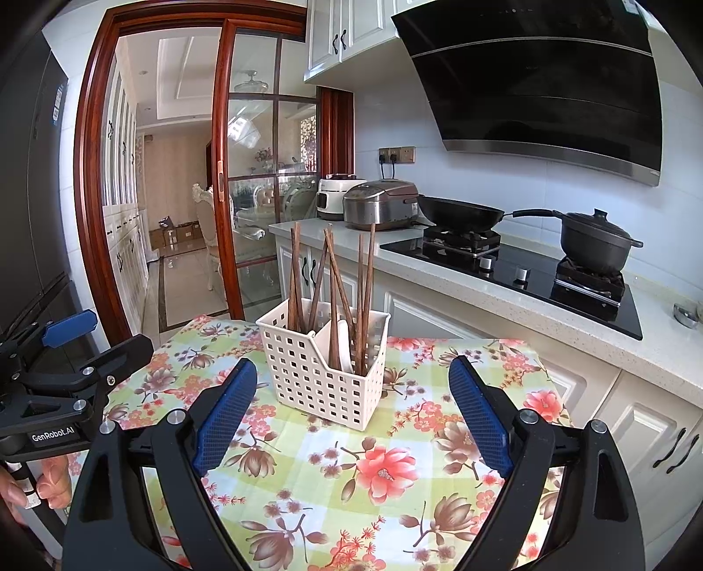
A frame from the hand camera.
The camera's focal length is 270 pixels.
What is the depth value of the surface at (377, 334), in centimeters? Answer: 35.0
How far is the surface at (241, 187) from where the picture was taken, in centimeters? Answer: 135.4
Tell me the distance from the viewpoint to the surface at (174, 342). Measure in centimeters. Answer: 51.5
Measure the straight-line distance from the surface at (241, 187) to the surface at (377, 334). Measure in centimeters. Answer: 135.8
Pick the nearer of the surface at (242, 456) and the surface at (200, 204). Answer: surface at (242, 456)
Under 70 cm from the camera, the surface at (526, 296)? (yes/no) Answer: Yes.
